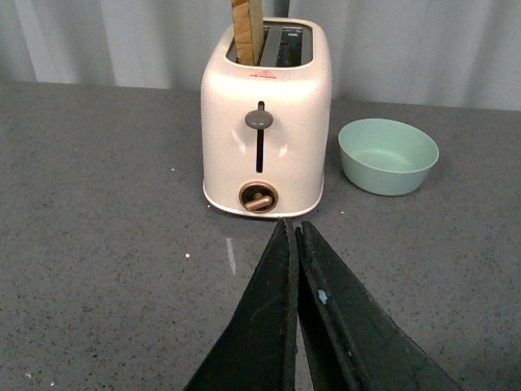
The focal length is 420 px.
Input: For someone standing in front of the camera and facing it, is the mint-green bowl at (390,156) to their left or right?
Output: Left.
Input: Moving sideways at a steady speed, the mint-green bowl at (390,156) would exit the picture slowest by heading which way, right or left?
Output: Left.
